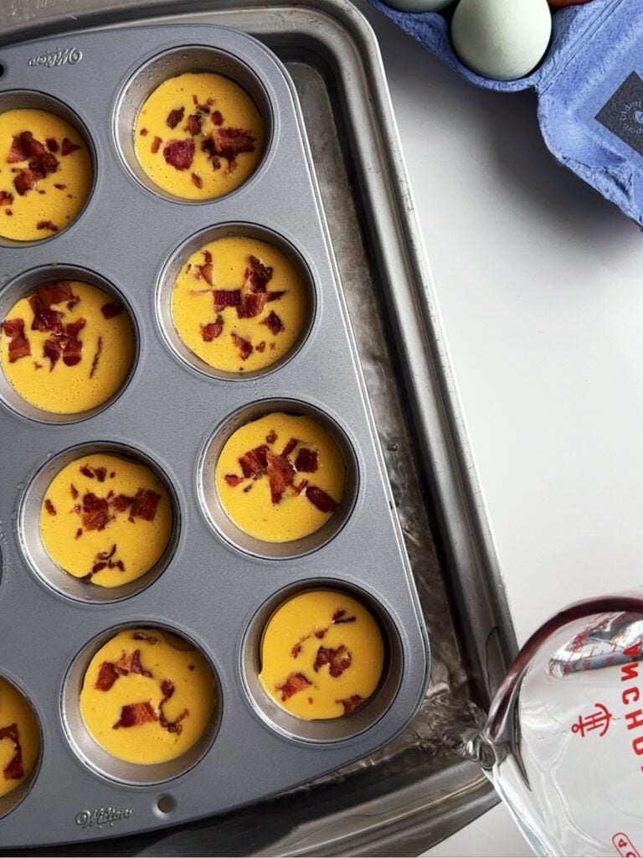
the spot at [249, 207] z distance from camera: 57 cm
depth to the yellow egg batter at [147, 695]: 58 cm
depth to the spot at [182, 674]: 58 cm
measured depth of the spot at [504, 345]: 64 cm
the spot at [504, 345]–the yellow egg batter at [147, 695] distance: 24 cm
